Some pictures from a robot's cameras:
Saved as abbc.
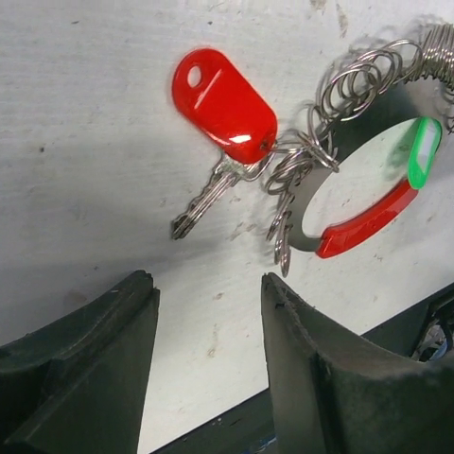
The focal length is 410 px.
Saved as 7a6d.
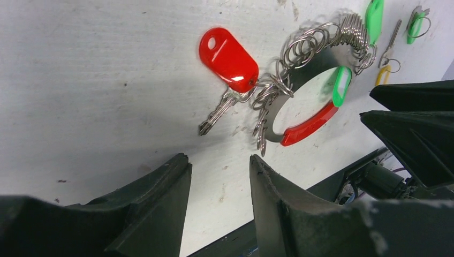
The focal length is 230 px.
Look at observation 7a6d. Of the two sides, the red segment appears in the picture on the right.
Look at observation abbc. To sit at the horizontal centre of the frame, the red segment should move left.
